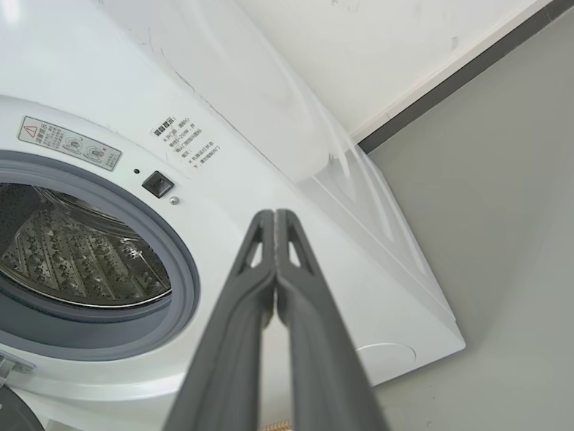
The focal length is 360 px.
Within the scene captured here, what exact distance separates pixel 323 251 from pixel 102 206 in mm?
222

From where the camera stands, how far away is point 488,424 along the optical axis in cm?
46.5

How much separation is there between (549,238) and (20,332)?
2.543 feet

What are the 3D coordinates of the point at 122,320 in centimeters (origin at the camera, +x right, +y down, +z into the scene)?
(-25.8, 16.5, 55.7)

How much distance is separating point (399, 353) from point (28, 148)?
19.68 inches

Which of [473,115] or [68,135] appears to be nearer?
[68,135]

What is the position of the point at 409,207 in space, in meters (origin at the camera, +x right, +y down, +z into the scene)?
(0.263, -0.019, 0.792)

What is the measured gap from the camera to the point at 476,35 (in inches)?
32.07

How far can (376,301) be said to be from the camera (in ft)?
1.42

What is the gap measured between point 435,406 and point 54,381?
1.872ft

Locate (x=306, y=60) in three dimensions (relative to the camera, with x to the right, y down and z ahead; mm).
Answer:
(46, -365, 833)

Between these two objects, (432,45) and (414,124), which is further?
(414,124)

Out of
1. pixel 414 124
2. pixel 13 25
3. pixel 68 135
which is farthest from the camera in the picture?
pixel 414 124

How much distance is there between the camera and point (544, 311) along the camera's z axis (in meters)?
0.50

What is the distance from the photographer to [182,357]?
1.712 feet

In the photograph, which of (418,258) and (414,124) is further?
(414,124)

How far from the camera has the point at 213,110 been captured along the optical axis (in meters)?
0.27

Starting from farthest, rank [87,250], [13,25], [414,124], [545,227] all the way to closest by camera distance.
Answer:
[414,124]
[87,250]
[545,227]
[13,25]

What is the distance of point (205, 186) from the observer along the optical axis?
31.2 cm

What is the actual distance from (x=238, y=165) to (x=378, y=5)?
2.193ft

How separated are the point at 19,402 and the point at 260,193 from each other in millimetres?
493

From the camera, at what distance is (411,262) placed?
55.2 cm

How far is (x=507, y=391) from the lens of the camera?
0.47 m
